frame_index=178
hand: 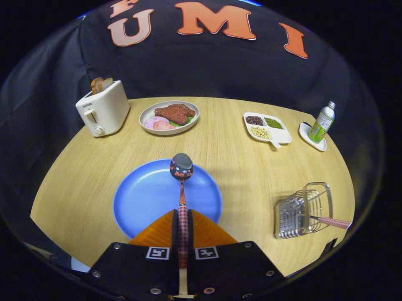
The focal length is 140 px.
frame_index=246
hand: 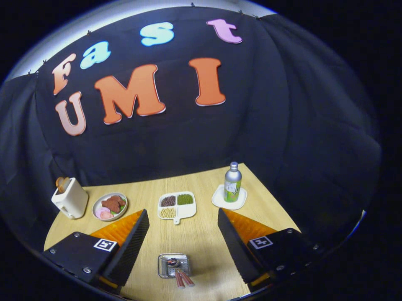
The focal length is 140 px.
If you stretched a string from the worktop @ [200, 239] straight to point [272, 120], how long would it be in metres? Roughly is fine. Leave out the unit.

0.80

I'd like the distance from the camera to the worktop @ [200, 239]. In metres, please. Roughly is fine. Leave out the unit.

0.36

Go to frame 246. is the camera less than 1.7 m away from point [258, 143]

yes

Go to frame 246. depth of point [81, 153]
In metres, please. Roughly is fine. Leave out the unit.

0.65

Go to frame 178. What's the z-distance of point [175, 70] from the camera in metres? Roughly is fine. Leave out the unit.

0.56

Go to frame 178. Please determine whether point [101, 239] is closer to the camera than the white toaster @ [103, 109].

yes

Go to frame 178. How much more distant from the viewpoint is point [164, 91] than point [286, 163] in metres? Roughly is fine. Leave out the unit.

0.34

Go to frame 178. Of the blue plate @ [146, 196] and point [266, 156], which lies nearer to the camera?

blue plate @ [146, 196]

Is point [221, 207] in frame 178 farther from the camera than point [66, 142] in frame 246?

no

